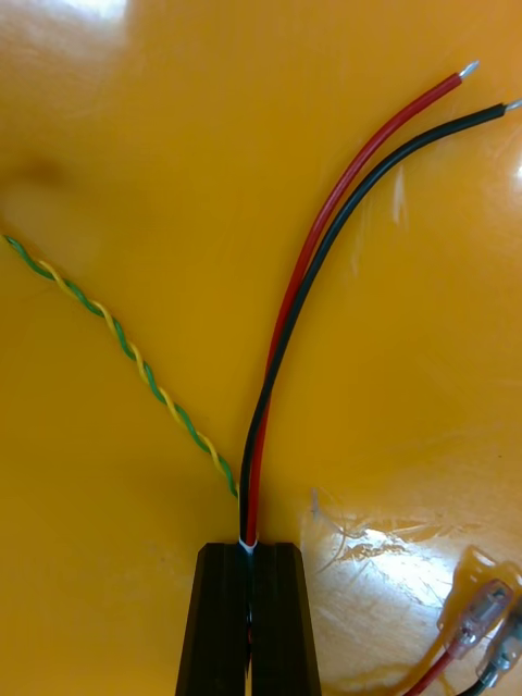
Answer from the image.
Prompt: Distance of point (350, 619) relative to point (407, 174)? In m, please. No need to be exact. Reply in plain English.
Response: Measured in 3D, the distance from point (407, 174) to point (350, 619) is 0.10 m.

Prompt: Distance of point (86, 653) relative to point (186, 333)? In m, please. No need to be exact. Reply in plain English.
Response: Measured in 3D, the distance from point (186, 333) to point (86, 653) is 0.10 m.

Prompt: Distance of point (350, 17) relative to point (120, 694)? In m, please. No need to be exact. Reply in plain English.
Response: Measured in 3D, the distance from point (120, 694) to point (350, 17) is 0.16 m.

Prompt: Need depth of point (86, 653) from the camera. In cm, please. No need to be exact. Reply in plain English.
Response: In this image, the depth of point (86, 653) is roughly 11 cm.

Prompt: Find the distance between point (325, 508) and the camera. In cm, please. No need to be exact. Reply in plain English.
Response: In this image, the depth of point (325, 508) is roughly 9 cm.

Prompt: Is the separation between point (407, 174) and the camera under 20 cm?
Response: yes

